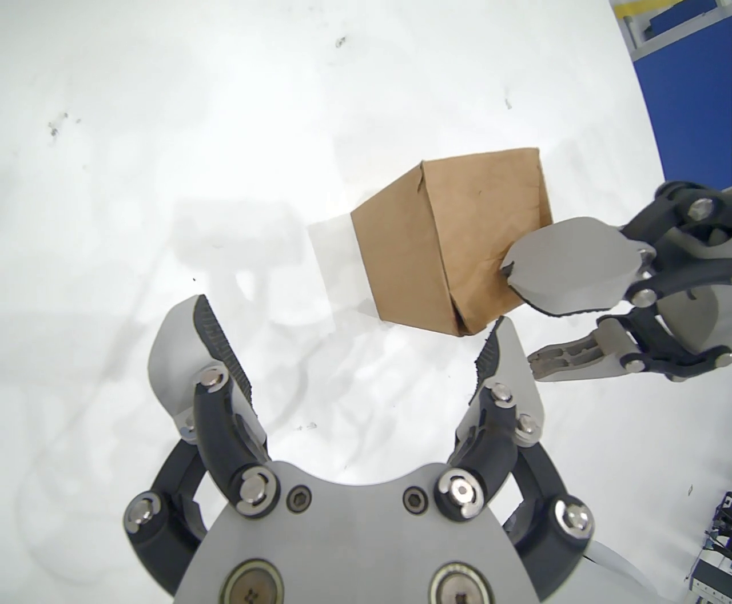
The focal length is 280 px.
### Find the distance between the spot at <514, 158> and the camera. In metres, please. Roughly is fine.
0.13

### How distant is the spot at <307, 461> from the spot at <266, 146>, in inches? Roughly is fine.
8

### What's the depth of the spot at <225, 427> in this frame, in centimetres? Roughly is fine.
6

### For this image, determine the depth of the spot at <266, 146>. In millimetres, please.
163

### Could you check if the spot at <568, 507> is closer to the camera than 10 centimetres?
yep

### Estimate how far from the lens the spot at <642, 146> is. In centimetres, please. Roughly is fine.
33

